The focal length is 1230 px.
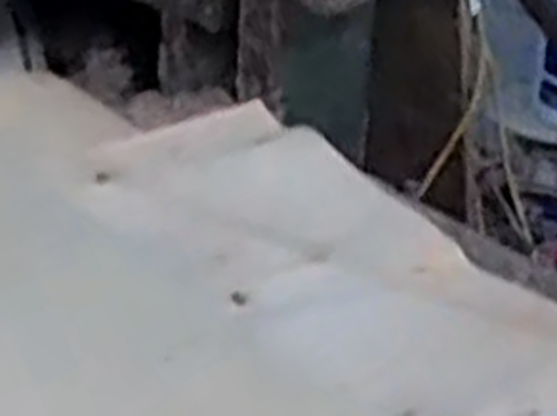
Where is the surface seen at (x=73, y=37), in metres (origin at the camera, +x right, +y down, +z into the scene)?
(-0.303, -0.252, 1.816)

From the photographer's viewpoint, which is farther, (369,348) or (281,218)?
(281,218)

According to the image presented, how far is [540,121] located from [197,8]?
131.4 cm

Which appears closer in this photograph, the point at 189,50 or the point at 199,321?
the point at 199,321

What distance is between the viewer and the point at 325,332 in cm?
94.9

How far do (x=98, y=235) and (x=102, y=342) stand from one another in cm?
21.4

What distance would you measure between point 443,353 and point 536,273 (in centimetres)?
21.1

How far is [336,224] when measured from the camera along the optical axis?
3.773ft

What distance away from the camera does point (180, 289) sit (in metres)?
1.02

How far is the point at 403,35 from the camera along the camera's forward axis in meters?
1.70

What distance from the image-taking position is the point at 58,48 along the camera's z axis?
181.9 cm

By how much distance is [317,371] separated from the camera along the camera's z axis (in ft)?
2.84

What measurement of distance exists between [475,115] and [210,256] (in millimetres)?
610

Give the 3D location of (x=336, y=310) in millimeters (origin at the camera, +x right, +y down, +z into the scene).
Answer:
(47, 83, 999)

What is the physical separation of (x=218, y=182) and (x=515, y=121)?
5.625 ft

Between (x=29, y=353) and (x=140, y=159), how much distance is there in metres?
0.39

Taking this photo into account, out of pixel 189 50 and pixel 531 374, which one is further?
pixel 189 50

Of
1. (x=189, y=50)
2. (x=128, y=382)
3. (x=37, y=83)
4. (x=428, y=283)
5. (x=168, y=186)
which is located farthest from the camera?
(x=189, y=50)

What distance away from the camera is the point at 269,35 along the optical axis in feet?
4.65

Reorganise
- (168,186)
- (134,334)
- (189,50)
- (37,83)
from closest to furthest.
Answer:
(134,334) < (168,186) < (37,83) < (189,50)

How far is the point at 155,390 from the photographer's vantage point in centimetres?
80.4

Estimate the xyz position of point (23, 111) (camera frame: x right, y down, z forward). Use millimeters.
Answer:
(-267, -101, 1284)

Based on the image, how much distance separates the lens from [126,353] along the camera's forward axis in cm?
87.2
